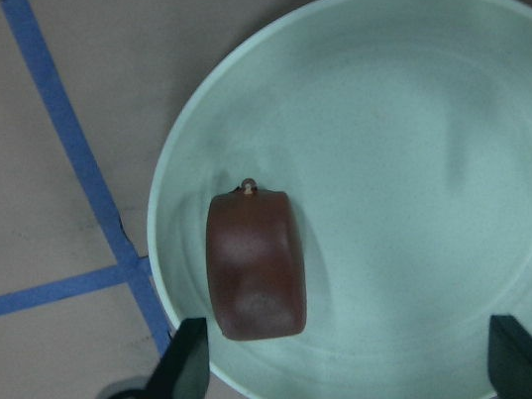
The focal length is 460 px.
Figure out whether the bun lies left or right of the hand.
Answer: Left.
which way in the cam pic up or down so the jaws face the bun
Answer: Up.
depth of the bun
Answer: 0.169 metres.
